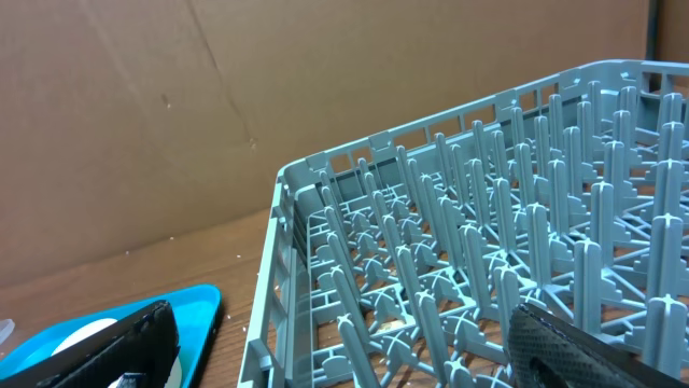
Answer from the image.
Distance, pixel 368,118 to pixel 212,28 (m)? 0.274
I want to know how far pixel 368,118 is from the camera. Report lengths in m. 0.583
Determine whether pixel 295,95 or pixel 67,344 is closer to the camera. pixel 67,344
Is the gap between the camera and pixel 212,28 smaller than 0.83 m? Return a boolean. true
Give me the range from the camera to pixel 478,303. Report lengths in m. 0.283
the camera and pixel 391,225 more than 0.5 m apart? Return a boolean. false
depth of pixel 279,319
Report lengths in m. 0.261
